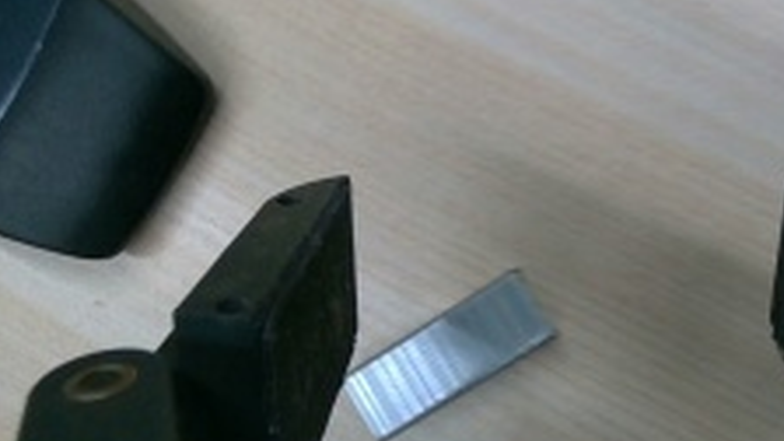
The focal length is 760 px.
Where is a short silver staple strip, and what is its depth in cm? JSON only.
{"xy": [481, 334], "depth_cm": 12.9}
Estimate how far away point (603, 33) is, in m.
0.13
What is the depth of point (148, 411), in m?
0.06
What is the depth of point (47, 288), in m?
0.14
